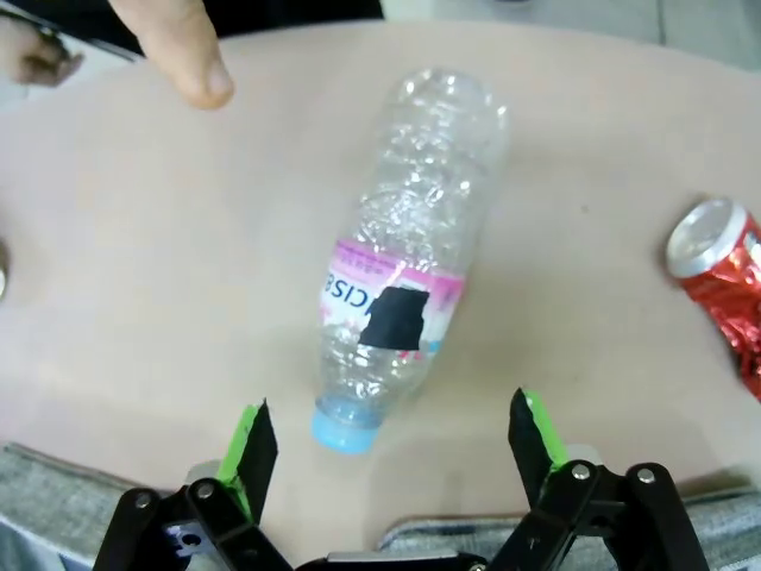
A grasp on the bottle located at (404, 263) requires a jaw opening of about 54 millimetres.
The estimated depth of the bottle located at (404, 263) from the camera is 158 millimetres.
